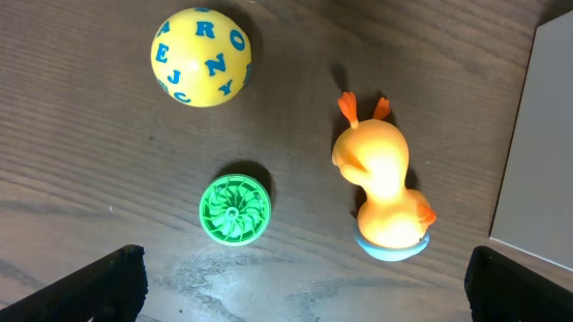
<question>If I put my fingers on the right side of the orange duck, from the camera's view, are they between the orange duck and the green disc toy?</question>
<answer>No</answer>
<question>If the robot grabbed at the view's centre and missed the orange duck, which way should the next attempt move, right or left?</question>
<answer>Right</answer>
